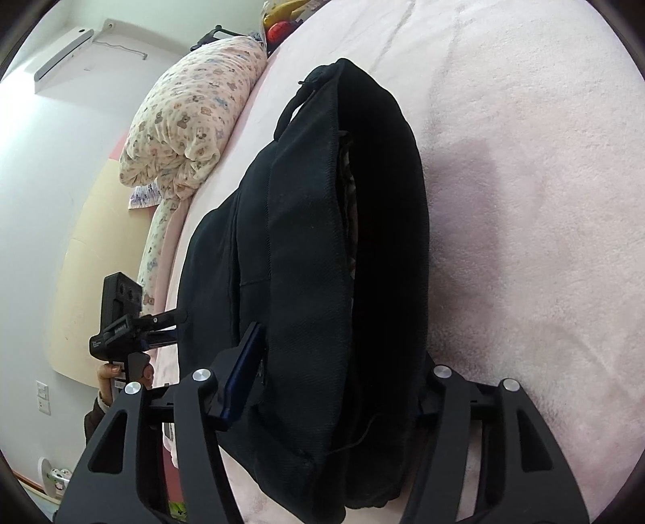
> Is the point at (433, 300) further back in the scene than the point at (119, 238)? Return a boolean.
False
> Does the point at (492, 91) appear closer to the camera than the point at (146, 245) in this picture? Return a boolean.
True
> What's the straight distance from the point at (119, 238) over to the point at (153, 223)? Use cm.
Around 36.2 cm.
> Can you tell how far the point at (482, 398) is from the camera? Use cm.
About 5.9 cm.
